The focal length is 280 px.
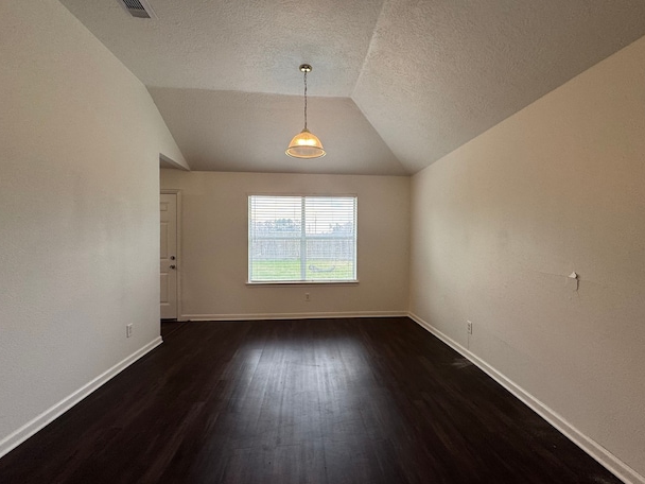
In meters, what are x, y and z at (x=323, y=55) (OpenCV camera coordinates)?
(0.01, -1.73, 2.64)

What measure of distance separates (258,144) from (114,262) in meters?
2.36

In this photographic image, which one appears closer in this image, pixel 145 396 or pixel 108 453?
pixel 108 453

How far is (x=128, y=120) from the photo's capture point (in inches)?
117

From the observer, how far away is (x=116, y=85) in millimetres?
2744

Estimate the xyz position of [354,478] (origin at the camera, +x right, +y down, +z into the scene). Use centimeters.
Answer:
(18, 131, 153)

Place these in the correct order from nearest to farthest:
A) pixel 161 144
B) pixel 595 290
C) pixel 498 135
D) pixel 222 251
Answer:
pixel 595 290, pixel 498 135, pixel 161 144, pixel 222 251

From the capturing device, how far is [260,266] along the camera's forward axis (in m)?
4.75

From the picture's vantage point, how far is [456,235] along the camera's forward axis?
342 cm

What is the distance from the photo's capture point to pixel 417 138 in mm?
3608

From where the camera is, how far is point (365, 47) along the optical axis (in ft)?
8.26

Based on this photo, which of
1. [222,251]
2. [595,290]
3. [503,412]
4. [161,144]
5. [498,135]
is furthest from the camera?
[222,251]

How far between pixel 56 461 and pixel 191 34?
319 centimetres

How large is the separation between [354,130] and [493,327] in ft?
9.64

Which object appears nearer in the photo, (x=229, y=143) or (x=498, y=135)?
(x=498, y=135)

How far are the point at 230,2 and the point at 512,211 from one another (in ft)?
9.28

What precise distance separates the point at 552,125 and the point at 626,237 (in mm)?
961

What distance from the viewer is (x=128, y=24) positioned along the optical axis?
2355 millimetres

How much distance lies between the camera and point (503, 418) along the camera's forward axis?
2.05 metres

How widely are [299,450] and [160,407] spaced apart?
1.24 meters

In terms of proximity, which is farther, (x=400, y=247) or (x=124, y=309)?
(x=400, y=247)

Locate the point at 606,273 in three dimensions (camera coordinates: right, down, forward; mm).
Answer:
(1711, 190, 1661)

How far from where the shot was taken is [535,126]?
86.7 inches
